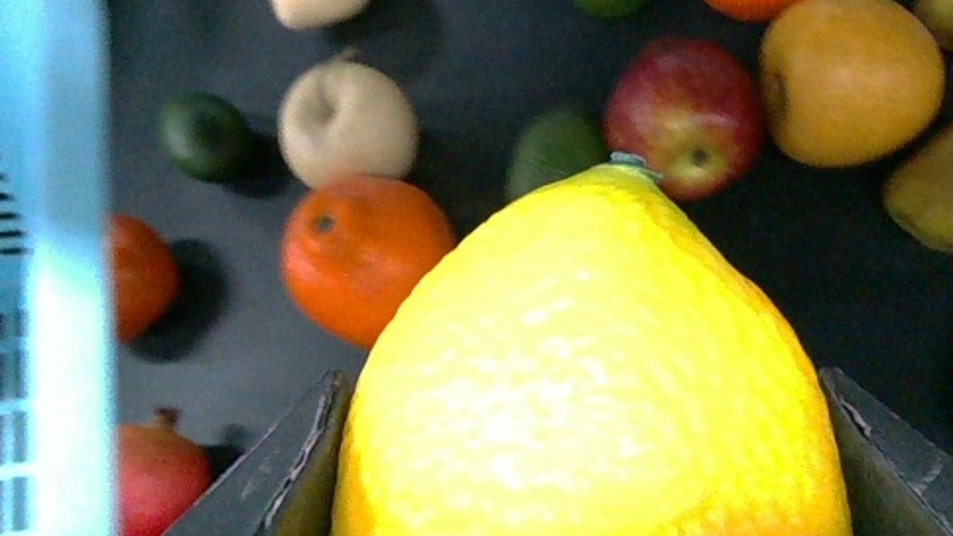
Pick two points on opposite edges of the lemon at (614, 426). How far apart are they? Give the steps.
Real size ≈ 5.4 cm
Edges: (345, 426), (831, 426)
Size in the image = 831 - 345 = 486 px
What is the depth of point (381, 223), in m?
0.418
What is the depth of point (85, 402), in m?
0.179
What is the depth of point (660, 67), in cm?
41.1
